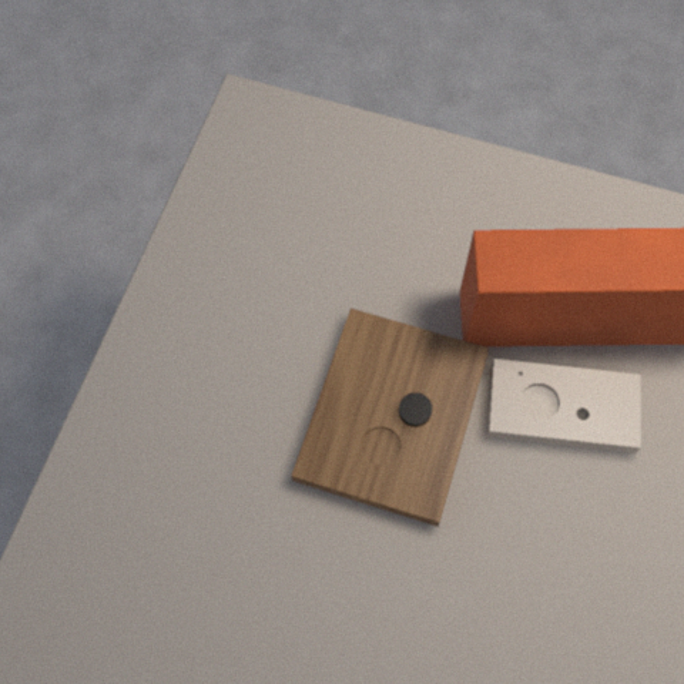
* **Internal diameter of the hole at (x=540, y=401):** 1.2 inches
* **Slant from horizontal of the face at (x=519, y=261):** 0°
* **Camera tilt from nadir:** 23°
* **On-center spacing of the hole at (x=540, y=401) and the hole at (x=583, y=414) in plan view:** 1.3 inches
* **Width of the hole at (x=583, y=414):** 0.4 inches
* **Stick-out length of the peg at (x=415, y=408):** 0.3 inches
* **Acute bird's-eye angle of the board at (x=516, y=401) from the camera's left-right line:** 7°
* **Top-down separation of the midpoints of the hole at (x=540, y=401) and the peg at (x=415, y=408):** 3.9 inches
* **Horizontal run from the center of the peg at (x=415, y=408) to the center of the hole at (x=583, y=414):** 5.2 inches
